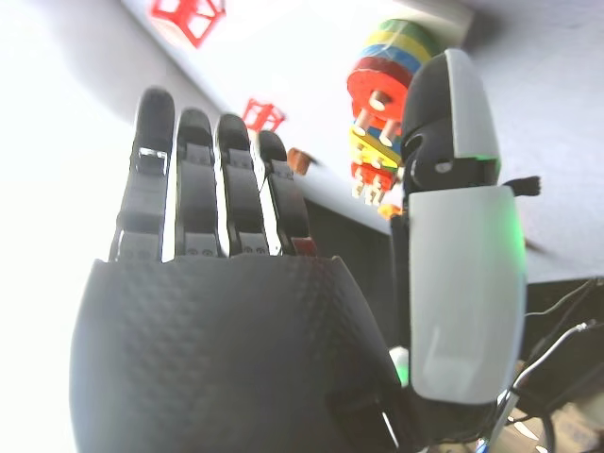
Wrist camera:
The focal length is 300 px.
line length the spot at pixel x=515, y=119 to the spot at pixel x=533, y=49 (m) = 0.063
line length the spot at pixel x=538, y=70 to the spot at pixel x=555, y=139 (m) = 0.069
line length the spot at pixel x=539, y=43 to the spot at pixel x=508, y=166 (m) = 0.138
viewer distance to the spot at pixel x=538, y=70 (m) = 0.162
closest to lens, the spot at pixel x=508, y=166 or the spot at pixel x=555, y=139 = spot at pixel x=555, y=139
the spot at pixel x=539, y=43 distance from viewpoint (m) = 0.148
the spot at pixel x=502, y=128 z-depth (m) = 0.221
